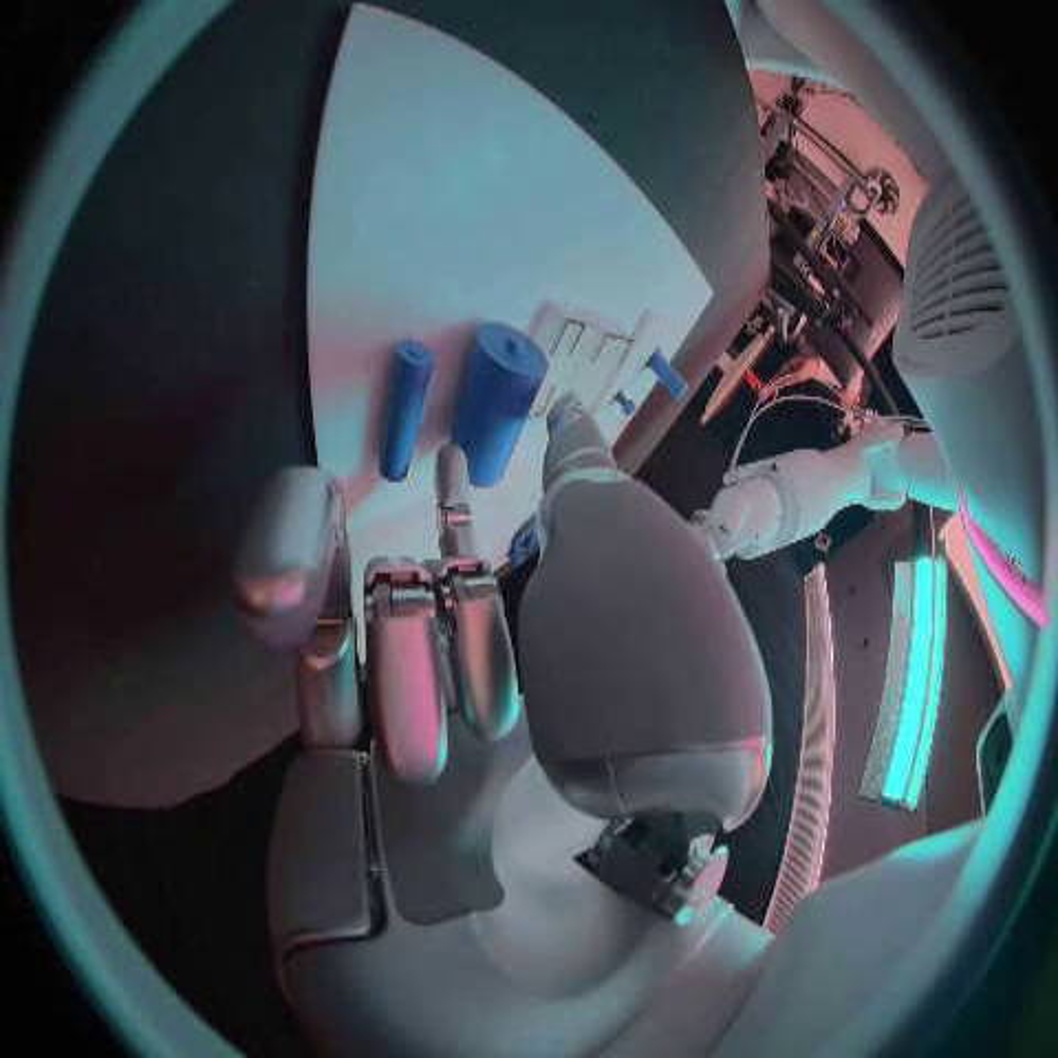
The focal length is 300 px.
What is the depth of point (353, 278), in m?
0.07
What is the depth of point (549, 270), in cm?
11.6
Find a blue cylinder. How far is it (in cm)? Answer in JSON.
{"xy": [413, 364], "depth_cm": 9.6}
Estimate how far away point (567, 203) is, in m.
0.09
